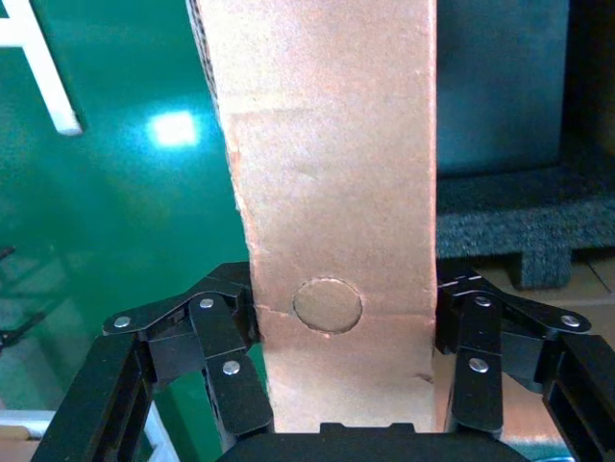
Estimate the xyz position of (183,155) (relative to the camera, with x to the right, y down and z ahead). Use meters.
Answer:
(-0.318, -0.193, 1.073)

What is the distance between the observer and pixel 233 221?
3.757 feet

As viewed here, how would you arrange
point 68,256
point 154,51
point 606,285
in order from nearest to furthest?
point 606,285 < point 154,51 < point 68,256

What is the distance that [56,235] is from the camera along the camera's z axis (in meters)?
1.278

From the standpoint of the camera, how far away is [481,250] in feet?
1.181

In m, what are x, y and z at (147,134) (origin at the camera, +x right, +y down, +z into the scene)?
(-0.404, -0.244, 1.059)

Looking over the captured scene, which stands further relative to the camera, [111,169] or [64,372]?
[64,372]

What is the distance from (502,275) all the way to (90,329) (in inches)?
58.01

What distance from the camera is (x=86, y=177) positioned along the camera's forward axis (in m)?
1.153

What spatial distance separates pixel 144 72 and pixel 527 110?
866 millimetres

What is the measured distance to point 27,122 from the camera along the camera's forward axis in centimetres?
110.5

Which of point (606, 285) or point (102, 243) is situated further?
point (102, 243)

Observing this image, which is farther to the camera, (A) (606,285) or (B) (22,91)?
(B) (22,91)

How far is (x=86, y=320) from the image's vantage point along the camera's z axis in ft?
4.761

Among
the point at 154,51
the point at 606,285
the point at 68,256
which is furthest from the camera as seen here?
the point at 68,256

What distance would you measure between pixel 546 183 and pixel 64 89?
1.094 m

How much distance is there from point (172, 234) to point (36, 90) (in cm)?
49.1

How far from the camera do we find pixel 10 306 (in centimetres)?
148.6

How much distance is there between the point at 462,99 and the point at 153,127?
0.836 meters

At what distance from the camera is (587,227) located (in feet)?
1.091

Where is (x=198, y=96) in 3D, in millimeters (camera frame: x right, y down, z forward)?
(-258, -318, 994)

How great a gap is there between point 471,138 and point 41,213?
126.0 cm

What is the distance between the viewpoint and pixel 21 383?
5.619 ft
